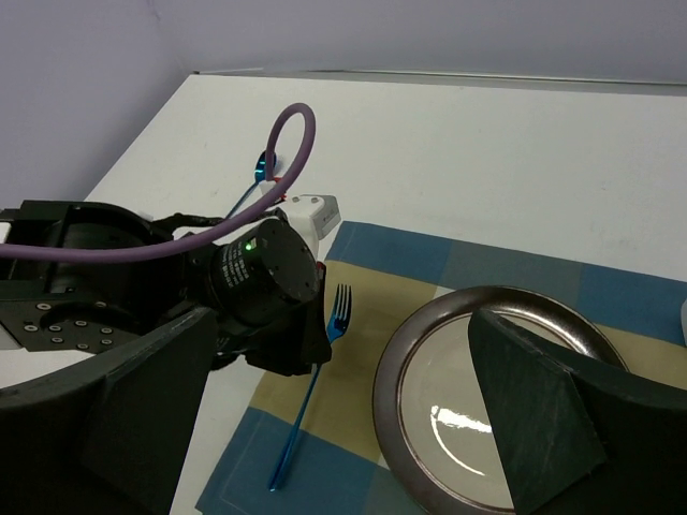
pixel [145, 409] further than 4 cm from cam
Yes.
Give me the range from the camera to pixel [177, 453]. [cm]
11.6 cm.
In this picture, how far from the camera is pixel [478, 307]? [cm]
42.4 cm.
